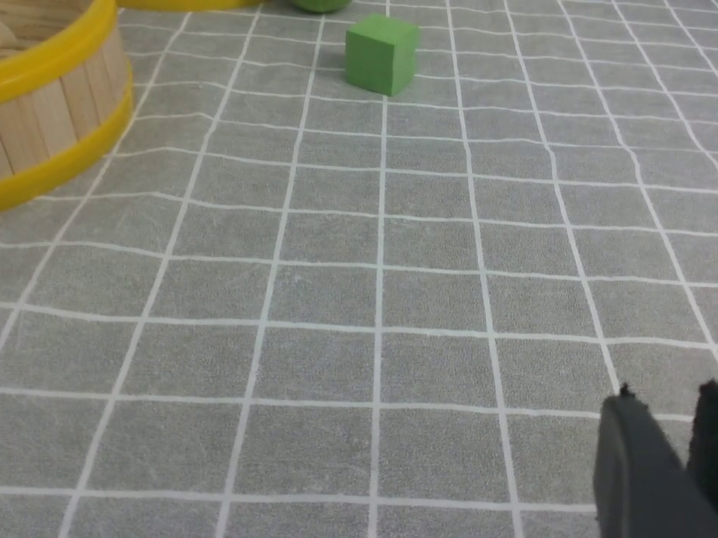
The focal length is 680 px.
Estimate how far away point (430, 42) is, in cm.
49.9
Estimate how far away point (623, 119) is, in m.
0.434
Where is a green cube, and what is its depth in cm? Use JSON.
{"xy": [381, 36], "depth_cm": 41.8}
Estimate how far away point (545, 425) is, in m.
0.255
